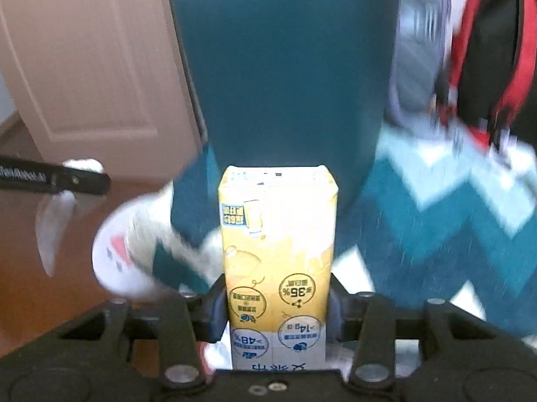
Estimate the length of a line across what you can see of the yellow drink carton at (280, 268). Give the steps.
True size ≈ 3.6 cm
Opposite edges: (224, 269), (330, 268)
Size in pixels = √((330 − 224)² + (269 − 268)²) = 106 px
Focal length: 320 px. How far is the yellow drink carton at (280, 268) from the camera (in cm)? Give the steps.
Depth = focal length × true size / size in pixels = 320 × 3.6 / 106 = 10.9 cm
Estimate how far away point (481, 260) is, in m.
0.352
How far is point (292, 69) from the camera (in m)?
0.260
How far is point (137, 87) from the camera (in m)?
0.810
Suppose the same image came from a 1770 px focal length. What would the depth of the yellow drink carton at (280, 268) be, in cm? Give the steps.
Depth = focal length × true size / size in pixels = 1770 × 3.6 / 106 = 60.1 cm
